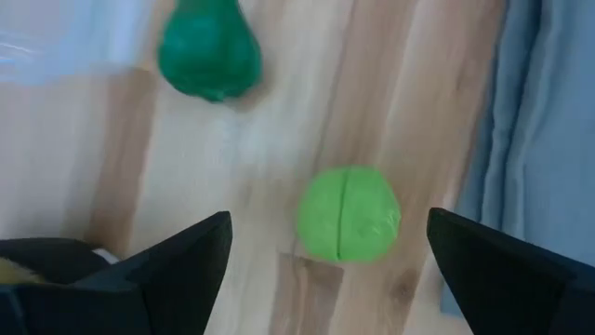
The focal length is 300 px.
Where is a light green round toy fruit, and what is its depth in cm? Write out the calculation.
Position in the image: (349, 213)
Edges: (297, 214), (400, 214)
Size in pixels = 400 - 297 = 103 px
Physical size ~ 4.9 cm
Distance = focal length * physical size / size in pixels = 300 * 4.9 / 103 = 14.3 cm
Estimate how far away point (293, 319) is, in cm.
18.2
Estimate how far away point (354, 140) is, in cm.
17.2
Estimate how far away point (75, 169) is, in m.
0.18
